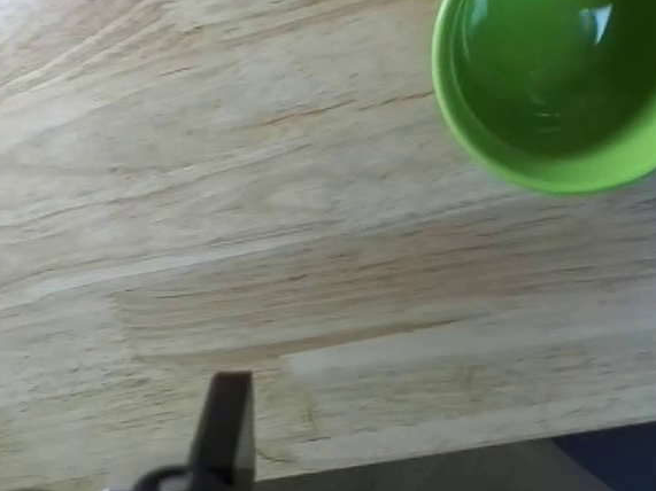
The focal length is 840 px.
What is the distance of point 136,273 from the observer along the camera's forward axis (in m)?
0.412

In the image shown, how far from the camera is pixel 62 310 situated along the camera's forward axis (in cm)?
42.5

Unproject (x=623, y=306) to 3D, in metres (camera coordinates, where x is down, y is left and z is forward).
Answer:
(0.028, -0.132, 0.378)

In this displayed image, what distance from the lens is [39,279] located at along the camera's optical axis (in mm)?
422

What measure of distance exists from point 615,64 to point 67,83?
0.233 meters

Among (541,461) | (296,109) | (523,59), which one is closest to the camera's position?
(523,59)

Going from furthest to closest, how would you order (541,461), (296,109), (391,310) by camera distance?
(541,461) → (391,310) → (296,109)

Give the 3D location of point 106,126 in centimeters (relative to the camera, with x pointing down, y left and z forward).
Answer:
(-5.4, 10.1, 38.7)

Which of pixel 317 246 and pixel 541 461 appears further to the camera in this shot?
pixel 541 461

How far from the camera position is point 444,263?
1.260ft

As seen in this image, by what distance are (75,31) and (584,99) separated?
0.216 m

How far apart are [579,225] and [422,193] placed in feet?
0.228

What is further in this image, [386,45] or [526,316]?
[526,316]

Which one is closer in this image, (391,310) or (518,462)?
(391,310)

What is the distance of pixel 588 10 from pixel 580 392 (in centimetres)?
17.5

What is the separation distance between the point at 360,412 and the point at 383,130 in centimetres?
14.4

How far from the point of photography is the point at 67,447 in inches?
18.06

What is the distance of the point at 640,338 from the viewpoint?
1.252 ft

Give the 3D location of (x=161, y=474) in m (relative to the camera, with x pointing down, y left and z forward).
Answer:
(0.032, 0.023, 0.115)

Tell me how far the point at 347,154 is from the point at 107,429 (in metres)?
0.204

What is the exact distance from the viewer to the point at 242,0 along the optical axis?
1.170 ft

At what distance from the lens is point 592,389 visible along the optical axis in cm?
39.5

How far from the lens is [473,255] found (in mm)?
380
